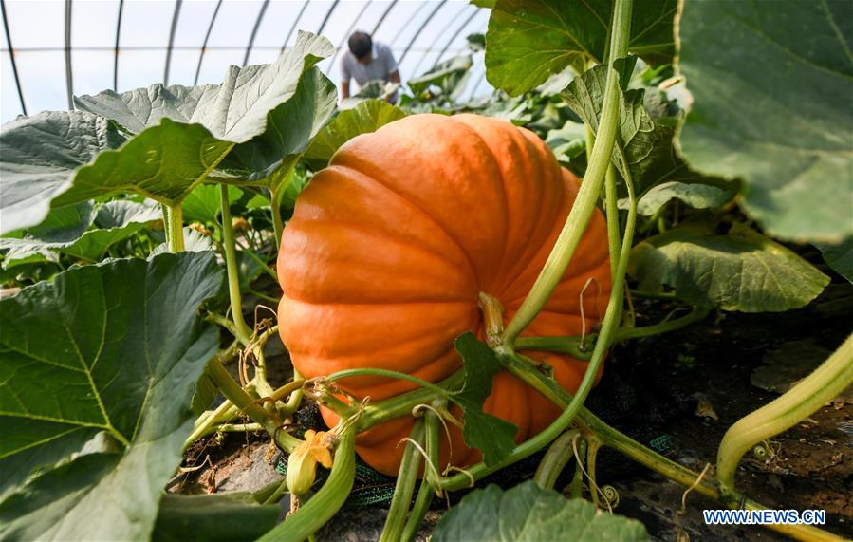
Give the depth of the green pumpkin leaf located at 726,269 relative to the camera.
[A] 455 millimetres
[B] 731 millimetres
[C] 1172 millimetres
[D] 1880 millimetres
C

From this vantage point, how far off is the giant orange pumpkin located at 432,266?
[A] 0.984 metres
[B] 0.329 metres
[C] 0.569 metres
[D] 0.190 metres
A

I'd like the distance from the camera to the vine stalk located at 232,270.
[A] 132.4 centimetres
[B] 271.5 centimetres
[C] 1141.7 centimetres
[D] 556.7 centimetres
A

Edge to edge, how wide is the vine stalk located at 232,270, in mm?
18 millimetres

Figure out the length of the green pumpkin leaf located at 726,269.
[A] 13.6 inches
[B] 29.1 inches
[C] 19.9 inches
A

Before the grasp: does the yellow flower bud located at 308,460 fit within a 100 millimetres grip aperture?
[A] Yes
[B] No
A

